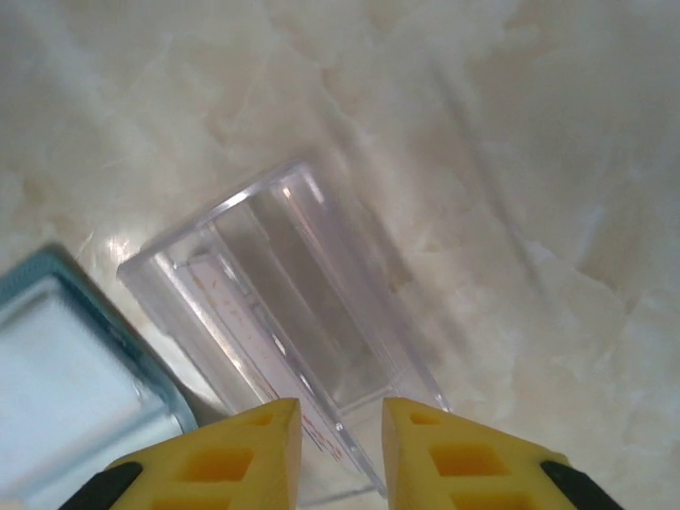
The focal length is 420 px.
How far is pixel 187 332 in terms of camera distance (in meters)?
0.175

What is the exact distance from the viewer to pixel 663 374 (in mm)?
179

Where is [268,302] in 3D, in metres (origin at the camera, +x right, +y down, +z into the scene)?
(-0.029, 0.017, 0.171)

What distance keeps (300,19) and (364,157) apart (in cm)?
5.1

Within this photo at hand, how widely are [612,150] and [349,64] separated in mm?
101

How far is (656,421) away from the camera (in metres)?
0.186

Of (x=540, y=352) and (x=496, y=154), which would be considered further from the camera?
(x=540, y=352)

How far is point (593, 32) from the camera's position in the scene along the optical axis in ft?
0.458

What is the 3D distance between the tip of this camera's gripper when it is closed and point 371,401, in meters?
0.096

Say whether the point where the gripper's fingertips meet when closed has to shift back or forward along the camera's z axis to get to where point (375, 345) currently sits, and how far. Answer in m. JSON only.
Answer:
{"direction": "forward", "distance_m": 0.083}

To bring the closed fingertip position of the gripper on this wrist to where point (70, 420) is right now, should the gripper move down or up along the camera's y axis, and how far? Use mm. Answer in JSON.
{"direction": "down", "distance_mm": 32}

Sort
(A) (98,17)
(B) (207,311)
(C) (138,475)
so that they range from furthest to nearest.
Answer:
(B) (207,311)
(A) (98,17)
(C) (138,475)

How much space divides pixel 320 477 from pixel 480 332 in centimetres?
10.3

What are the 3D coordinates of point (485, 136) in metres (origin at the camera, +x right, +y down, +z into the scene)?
(0.052, -0.044, 0.150)

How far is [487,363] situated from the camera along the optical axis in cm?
17.8

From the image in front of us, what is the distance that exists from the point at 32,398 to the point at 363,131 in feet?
0.564

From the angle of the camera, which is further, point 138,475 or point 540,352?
point 540,352

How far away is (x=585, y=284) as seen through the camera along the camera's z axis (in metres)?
0.167

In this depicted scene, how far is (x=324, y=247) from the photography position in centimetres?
16.3

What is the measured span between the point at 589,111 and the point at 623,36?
0.025m

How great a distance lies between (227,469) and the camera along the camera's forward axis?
0.235 feet

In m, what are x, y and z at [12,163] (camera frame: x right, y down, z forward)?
(-0.123, -0.036, 0.155)

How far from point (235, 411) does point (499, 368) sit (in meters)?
0.118

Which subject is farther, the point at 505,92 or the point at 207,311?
the point at 207,311

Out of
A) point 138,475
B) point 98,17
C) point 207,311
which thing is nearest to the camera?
point 138,475

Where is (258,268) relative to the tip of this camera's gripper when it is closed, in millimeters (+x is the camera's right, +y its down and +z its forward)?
(-33, -32, 73)

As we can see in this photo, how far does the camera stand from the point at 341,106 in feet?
0.485
